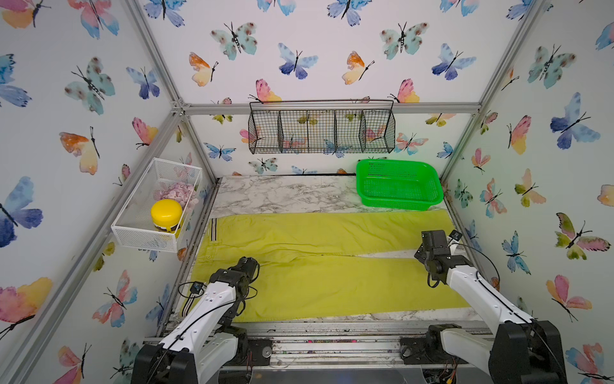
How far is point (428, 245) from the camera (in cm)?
70.5
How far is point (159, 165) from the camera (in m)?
0.770
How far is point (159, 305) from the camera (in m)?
0.859
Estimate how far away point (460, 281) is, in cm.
56.2
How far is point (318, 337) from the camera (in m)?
0.787
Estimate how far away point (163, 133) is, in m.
0.834
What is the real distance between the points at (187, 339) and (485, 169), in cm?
112.1
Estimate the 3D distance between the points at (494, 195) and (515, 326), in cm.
63.8
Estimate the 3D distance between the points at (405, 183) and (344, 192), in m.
0.319
